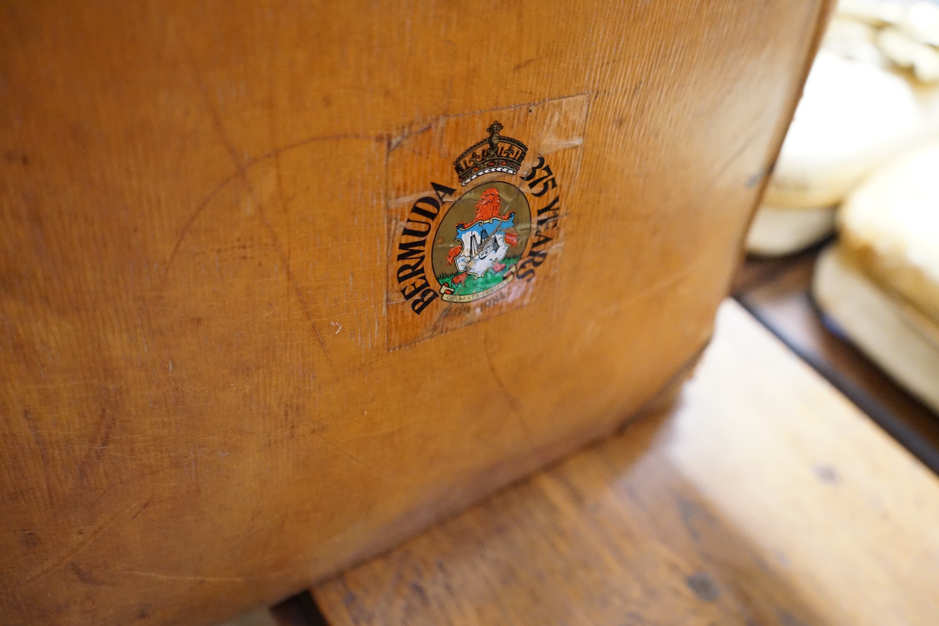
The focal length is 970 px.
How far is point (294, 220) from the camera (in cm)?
27.1
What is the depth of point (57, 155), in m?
0.235
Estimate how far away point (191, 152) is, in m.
0.248
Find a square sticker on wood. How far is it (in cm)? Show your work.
Location: (478, 214)
Endpoints: (392, 349), (559, 98)
Span in the image = √((559 − 392)² + (349 − 98)²) = 301 px
True span ≈ 9.5 cm
Distance = focal length × true span / span in the image = 970 × 9.5 / 301 = 30.6 cm
